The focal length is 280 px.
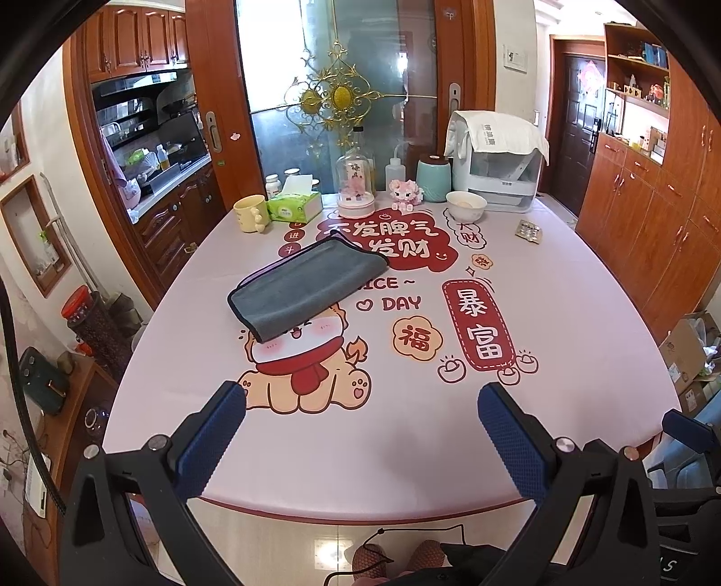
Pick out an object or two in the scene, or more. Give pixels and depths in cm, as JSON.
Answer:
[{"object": "table", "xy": [571, 391], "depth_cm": 33.6}]

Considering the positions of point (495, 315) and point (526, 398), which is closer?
point (526, 398)

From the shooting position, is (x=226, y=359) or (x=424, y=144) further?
(x=424, y=144)

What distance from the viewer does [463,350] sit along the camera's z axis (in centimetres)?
41.7

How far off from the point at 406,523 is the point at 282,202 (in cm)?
77.0

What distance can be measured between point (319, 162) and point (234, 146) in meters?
0.311

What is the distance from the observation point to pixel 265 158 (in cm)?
82.4

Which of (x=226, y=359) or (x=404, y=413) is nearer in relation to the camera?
(x=404, y=413)

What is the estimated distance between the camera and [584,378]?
34.4cm

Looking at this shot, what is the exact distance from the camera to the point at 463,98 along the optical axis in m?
0.652

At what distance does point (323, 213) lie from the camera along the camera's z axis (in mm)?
778

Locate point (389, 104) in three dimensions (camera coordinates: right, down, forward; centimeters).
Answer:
(9.7, -62.8, 70.1)

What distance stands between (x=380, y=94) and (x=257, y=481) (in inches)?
38.67

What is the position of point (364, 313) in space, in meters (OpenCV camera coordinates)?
(0.011, 0.015, 0.487)

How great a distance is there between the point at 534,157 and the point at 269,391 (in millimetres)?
874

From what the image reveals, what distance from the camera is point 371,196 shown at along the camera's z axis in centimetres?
73.8

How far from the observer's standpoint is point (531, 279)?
1.723 feet

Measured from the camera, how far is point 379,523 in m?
0.264
